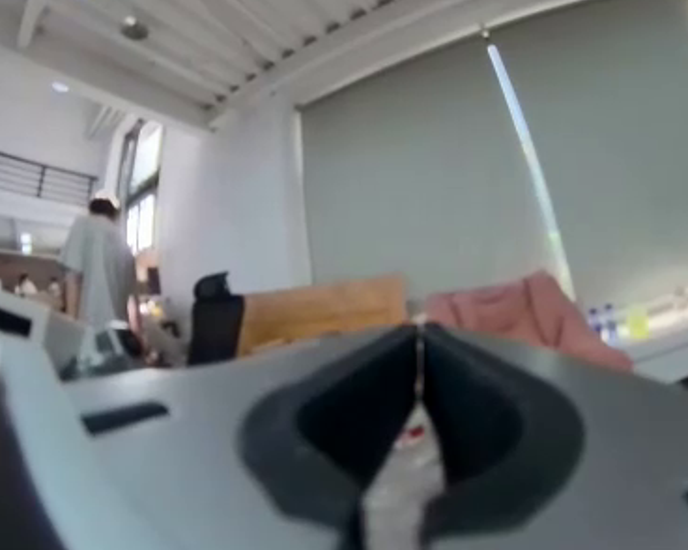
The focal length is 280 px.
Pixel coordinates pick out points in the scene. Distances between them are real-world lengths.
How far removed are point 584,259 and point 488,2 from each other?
1750mm

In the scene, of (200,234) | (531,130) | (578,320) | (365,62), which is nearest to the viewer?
(578,320)

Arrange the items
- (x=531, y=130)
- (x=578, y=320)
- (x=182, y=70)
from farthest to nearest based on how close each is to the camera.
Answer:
(x=182, y=70) > (x=531, y=130) > (x=578, y=320)

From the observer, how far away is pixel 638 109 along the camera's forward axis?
0.812 meters

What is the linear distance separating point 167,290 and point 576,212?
3.873 meters

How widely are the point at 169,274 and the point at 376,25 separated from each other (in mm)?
3271

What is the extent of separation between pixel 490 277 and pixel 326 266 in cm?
114.3

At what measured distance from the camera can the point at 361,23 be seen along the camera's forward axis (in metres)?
1.513

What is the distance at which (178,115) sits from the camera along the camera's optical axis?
2340 millimetres

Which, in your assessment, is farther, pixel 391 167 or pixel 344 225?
pixel 344 225

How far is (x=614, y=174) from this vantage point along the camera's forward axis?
97.6 cm

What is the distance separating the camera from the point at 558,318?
94.8cm

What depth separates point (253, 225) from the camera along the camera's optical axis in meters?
2.281

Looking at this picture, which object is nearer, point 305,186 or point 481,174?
point 481,174

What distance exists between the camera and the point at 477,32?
127.7cm

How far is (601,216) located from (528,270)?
498 millimetres

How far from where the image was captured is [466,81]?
1389 mm

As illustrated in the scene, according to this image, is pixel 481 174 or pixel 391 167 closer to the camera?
pixel 481 174

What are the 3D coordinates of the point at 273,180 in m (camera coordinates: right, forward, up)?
(-0.568, 2.140, 0.705)

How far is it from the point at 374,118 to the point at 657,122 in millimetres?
1866

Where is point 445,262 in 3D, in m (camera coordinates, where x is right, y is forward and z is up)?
(0.585, 1.581, 0.053)

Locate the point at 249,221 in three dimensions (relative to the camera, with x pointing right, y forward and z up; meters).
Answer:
(-0.778, 2.304, 0.403)

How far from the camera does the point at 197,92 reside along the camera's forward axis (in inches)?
90.81
